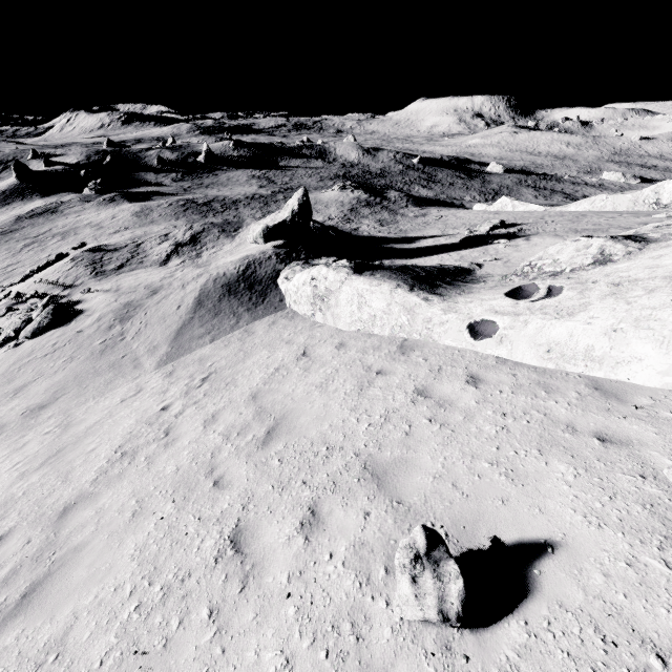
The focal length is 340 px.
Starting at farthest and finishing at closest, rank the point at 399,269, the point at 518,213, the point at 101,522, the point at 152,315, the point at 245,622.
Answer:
the point at 518,213 > the point at 152,315 > the point at 399,269 > the point at 101,522 > the point at 245,622

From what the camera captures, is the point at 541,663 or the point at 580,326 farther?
the point at 580,326

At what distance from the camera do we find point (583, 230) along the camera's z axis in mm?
18812

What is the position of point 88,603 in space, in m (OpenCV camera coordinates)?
(-3.29, 3.55, 4.47)

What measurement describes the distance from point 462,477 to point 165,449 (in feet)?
20.2

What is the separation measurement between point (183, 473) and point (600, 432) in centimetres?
699

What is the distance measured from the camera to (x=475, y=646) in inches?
117

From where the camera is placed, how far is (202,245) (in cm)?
2652

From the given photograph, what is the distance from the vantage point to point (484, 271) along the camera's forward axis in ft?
47.9

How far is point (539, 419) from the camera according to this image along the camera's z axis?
5.30m

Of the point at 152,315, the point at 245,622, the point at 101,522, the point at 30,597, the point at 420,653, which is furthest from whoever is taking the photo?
the point at 152,315

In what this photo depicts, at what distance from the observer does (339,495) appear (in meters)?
4.96

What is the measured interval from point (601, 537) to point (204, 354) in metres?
11.6

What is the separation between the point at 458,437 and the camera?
5.43 meters

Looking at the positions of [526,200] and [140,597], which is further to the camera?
[526,200]

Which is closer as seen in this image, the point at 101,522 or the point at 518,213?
the point at 101,522

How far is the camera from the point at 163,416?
8844 mm

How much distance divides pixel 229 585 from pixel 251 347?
8147 millimetres

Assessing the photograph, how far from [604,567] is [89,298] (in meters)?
21.7

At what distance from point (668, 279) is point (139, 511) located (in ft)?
34.3

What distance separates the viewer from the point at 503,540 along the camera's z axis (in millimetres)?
3736

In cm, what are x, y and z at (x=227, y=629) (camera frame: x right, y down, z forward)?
(-120, 323, 370)

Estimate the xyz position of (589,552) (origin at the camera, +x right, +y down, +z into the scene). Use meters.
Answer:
(2.55, 2.18, 3.38)
